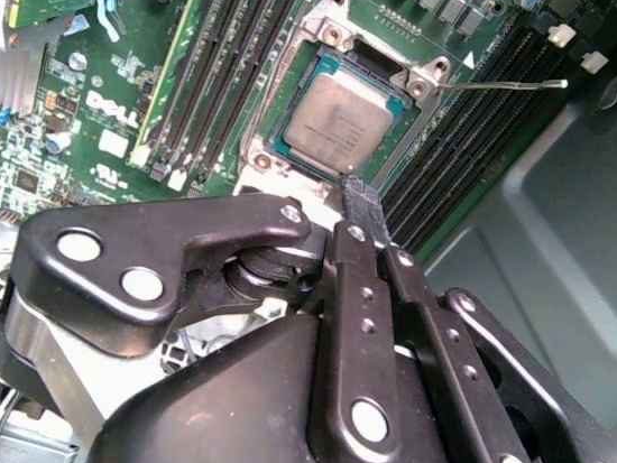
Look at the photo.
distance from camera to the surface at (526, 220):
20.6 cm
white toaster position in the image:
not found
chip (x, y):
(338, 123)
camera proximity the surface at (139, 286) vs the case wall at pixel (585, 230):
the surface at (139, 286)
